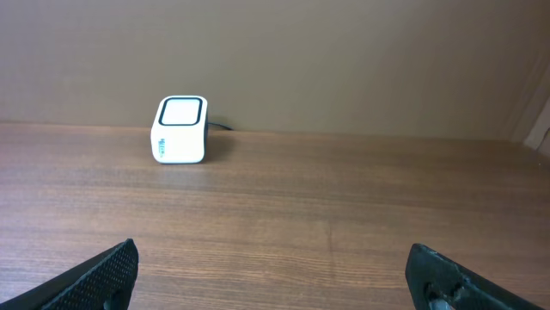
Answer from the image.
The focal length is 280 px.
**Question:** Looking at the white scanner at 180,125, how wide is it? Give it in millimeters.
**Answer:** Side to side, the width of the white scanner at 180,125 is about 94 millimeters.

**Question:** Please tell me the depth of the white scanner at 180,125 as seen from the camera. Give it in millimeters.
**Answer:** In camera coordinates, the white scanner at 180,125 has a depth of 485 millimeters.

